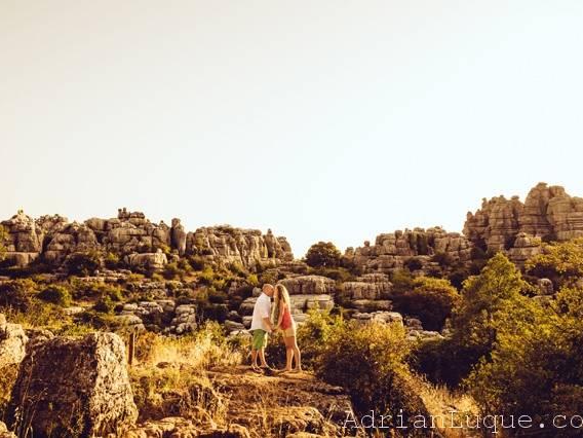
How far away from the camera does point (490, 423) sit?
1050 cm

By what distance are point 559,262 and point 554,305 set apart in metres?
1.11

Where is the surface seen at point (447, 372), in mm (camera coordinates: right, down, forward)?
(7489, 7408, 23142)

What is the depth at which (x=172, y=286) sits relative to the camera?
196 feet

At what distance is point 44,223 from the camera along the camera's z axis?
77.1m

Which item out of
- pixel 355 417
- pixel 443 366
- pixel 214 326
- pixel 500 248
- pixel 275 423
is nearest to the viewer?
pixel 275 423

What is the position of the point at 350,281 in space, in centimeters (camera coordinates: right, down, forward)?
(769, 814, 6237)

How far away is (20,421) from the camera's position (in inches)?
190

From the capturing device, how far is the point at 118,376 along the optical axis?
543 cm

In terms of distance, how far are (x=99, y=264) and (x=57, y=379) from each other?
64.6 m

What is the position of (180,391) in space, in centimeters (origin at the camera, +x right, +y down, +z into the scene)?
(-161, 248, 680)

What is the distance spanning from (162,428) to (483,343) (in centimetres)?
1967

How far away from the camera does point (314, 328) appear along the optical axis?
42.4 ft

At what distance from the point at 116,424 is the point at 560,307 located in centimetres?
1074

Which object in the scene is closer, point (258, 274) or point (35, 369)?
point (35, 369)

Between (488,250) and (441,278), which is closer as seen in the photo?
(441,278)

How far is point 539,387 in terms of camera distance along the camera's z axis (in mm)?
10310

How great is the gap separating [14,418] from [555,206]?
290 feet

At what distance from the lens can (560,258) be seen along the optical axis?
11372mm

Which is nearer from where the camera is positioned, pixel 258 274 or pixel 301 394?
pixel 301 394

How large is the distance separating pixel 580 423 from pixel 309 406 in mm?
5386

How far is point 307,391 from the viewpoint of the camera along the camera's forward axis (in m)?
8.79

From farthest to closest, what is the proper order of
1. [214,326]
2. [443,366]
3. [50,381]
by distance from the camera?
[443,366] → [214,326] → [50,381]
